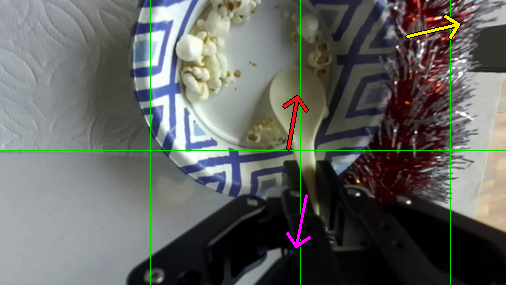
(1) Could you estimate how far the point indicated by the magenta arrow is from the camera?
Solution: ~88mm.
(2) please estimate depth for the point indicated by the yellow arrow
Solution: ~180mm.
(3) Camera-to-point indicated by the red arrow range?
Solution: ~192mm.
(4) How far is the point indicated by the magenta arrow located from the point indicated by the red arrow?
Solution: ~120mm.
